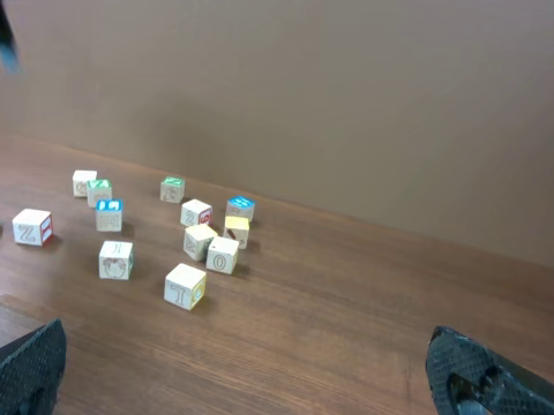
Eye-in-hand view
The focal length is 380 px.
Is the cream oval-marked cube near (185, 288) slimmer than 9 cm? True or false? true
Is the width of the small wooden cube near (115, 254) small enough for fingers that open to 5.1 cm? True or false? true
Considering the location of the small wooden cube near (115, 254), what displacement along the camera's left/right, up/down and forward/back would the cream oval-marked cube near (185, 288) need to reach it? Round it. left 8 cm, then up 3 cm, then forward 3 cm
